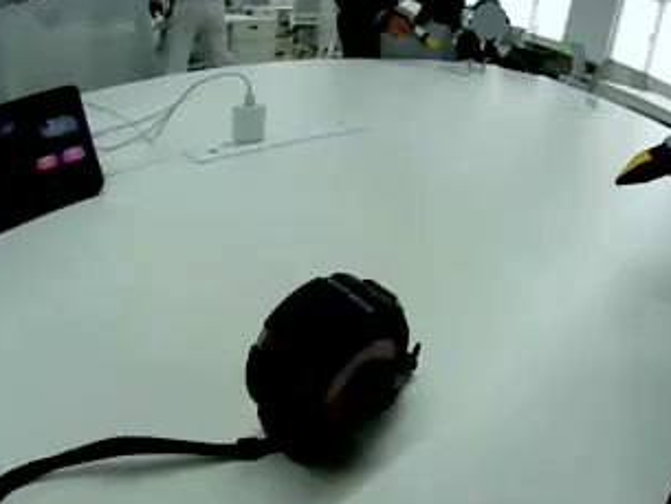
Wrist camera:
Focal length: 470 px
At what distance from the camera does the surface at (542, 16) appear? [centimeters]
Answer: about 465.9cm
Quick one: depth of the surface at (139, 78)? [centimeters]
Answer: about 105.1cm
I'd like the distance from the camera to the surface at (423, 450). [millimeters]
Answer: about 235mm
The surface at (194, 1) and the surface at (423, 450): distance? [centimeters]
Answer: about 269.5cm
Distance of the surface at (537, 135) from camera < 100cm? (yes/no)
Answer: yes
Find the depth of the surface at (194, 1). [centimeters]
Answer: about 227.4cm
